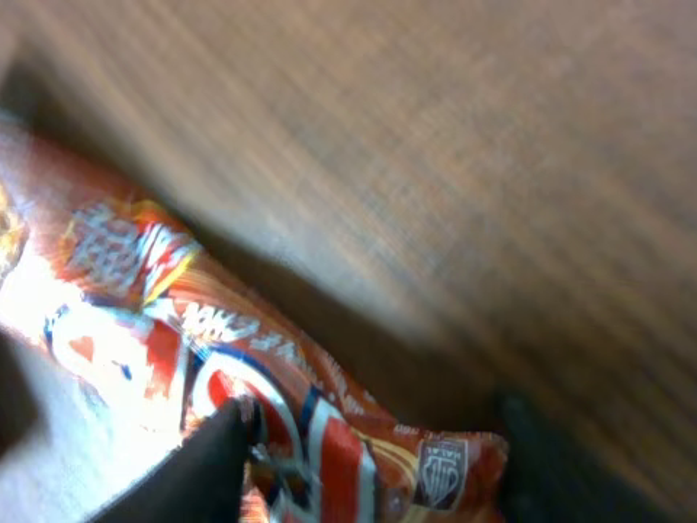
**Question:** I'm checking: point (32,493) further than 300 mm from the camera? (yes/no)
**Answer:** No.

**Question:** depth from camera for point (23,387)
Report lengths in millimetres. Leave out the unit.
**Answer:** 129

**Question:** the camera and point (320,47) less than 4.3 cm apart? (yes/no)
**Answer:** No.

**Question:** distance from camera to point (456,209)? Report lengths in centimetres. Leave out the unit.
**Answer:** 9.8

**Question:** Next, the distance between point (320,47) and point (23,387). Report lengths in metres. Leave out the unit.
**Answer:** 0.118

